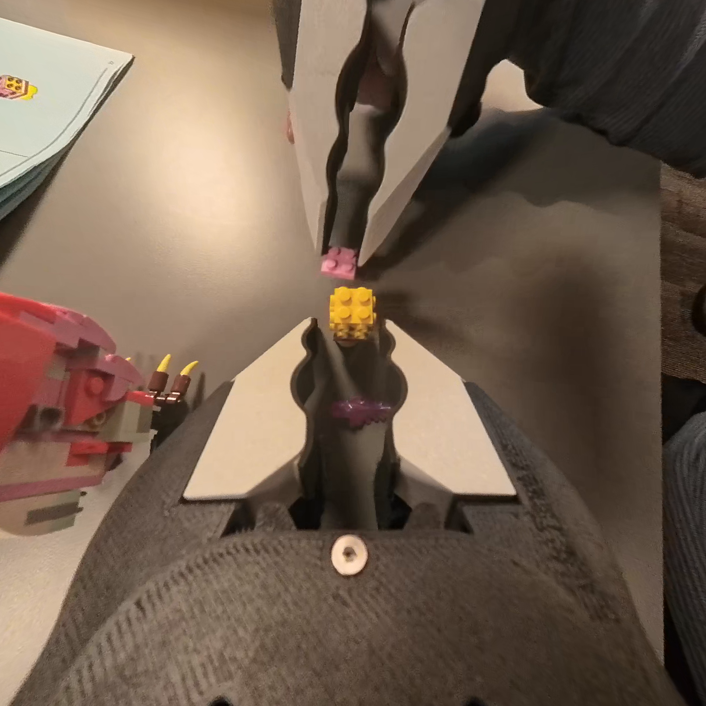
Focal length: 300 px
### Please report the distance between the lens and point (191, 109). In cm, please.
19

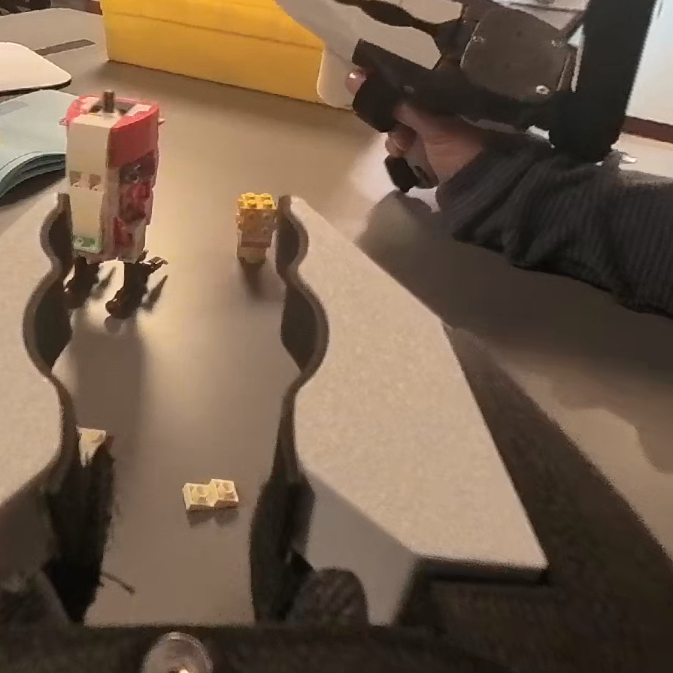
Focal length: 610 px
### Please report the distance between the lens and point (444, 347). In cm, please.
10

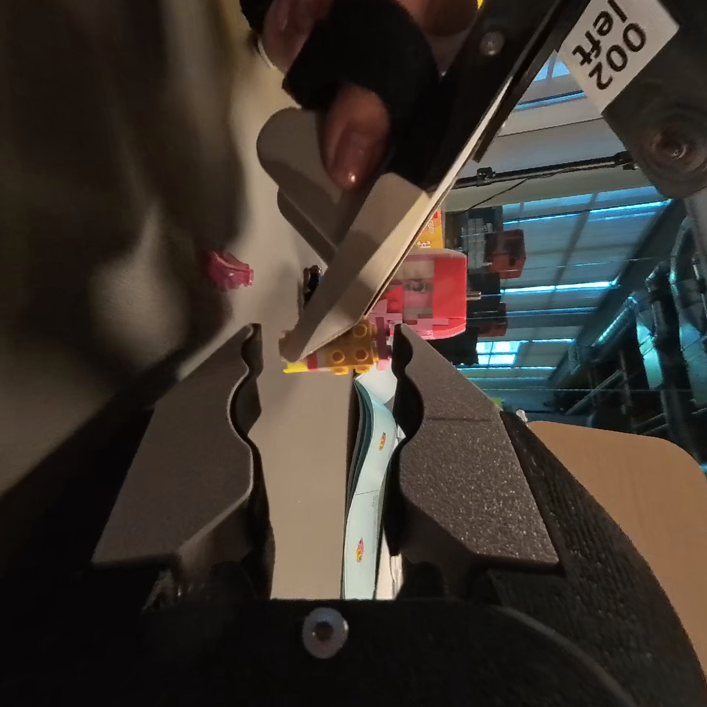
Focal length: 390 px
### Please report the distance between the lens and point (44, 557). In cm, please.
6

